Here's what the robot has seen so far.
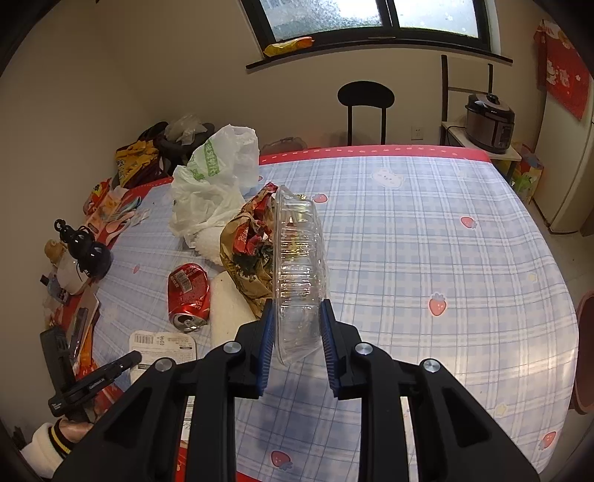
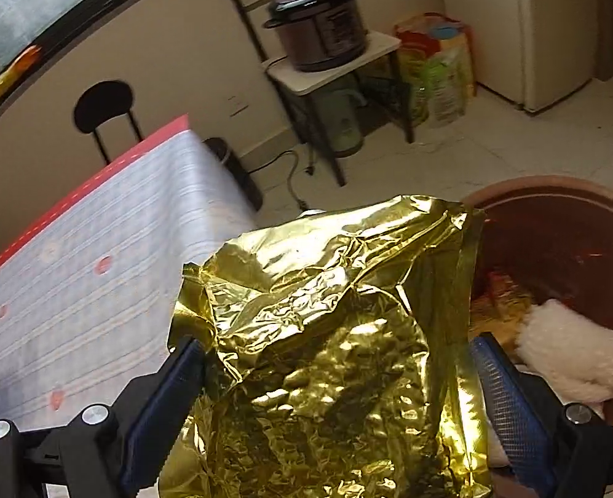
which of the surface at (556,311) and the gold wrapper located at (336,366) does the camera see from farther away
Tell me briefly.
The surface at (556,311), by depth.
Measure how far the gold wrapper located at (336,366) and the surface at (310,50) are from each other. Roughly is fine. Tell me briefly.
approx 108 cm
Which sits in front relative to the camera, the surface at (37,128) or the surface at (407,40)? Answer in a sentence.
The closer one is the surface at (37,128).
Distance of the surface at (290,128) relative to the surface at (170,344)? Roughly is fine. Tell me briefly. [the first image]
Looks like 125 cm.
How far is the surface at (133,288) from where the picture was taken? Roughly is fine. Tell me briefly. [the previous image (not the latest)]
42 cm.
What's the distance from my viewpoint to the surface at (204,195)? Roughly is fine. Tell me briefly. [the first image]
Maybe 37 cm.
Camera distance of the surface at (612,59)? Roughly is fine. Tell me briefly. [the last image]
Estimated at 106 cm.
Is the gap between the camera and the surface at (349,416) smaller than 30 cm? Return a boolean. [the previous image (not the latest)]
True
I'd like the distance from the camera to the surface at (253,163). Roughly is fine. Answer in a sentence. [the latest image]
It's roughly 156 cm from the lens.
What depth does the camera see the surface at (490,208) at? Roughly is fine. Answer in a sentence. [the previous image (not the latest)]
Its depth is about 29 cm.
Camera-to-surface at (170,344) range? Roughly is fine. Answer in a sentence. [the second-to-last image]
That's 27 cm.
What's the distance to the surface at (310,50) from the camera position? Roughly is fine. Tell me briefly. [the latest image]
About 99 cm from the camera.
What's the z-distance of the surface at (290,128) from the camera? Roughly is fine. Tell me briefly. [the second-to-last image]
Depth: 119 cm.
